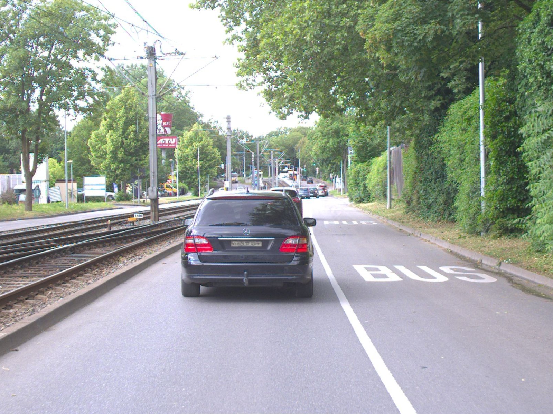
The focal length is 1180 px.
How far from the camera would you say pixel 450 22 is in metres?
22.7

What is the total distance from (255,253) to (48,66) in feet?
194

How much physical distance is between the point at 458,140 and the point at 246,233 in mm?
20251

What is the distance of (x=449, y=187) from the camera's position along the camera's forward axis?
135 ft

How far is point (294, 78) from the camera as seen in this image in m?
42.8

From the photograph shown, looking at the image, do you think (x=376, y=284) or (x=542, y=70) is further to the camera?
(x=542, y=70)

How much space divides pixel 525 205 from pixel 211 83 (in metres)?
25.7

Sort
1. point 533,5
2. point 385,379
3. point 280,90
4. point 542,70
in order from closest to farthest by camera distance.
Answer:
point 385,379
point 542,70
point 533,5
point 280,90

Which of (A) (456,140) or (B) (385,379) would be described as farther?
(A) (456,140)

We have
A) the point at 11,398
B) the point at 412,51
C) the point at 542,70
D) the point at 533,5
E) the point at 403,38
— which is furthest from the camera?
the point at 412,51

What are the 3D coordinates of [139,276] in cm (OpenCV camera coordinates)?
(-221, 112, 1901)

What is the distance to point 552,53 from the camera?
19.7 metres

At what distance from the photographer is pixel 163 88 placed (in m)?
51.5

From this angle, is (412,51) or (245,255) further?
(412,51)

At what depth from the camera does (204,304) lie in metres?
15.3

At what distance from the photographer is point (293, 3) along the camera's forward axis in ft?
144

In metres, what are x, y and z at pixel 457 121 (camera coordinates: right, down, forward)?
(5.36, -2.52, 35.14)

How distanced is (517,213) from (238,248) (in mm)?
15368

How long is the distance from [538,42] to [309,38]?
54.3 ft

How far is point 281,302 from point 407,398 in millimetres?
7125

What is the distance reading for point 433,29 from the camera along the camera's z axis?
2206cm

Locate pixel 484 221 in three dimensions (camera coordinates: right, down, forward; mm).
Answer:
(5324, 363, 30450)

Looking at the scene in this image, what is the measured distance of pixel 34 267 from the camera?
22.1 m
